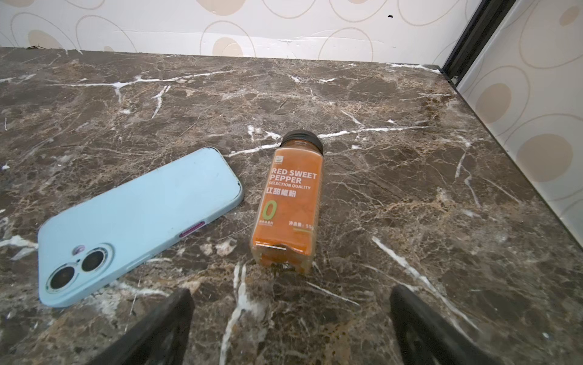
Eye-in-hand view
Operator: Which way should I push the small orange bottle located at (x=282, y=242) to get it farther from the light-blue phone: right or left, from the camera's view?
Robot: right
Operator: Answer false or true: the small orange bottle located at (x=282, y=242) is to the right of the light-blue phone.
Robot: true
